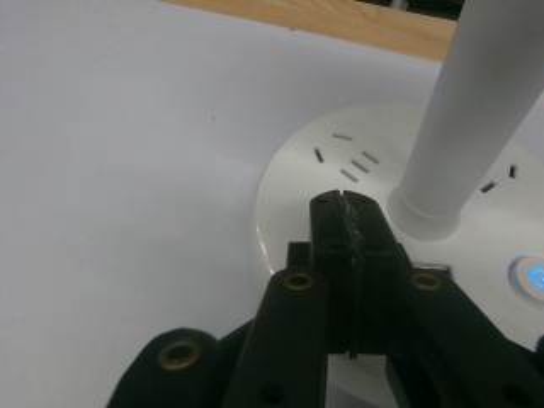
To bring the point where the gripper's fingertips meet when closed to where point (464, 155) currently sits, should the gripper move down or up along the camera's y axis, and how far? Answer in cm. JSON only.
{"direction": "up", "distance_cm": 1.9}

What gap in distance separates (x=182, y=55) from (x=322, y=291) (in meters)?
0.205

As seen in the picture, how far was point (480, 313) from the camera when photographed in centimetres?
6.0

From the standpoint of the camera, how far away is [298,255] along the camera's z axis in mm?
89

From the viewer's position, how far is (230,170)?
175 millimetres

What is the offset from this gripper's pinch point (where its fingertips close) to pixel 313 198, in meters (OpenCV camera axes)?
(-0.004, -0.008, 0.015)

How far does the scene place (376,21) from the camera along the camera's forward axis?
0.940 feet

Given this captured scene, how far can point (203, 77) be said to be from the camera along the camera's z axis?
21.7cm

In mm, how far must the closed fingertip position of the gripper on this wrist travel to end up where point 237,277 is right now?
50

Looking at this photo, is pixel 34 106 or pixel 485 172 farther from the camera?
pixel 34 106

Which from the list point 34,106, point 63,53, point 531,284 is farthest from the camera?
point 63,53

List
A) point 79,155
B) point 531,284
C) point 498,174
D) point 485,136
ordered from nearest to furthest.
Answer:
point 485,136 < point 531,284 < point 498,174 < point 79,155

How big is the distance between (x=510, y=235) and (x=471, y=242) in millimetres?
14

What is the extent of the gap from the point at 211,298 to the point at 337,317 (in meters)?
0.073

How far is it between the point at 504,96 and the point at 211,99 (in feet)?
0.521

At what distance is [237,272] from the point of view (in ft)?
0.475

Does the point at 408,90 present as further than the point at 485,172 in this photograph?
Yes

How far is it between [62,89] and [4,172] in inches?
2.38

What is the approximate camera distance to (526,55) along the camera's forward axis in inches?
2.59

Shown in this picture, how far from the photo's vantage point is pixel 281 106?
0.201 metres

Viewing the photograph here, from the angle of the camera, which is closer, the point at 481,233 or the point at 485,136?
the point at 485,136

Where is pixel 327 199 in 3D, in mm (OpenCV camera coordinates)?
(17, -1, 111)

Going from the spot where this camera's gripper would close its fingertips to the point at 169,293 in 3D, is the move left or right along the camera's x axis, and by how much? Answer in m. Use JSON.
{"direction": "left", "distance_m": 0.056}

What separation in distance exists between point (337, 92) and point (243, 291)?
0.126m

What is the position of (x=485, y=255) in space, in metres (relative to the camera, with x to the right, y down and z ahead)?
(0.068, 0.017, 0.112)

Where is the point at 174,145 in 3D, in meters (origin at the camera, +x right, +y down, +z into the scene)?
(-0.047, -0.029, 0.186)

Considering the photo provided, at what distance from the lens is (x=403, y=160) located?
0.135 m
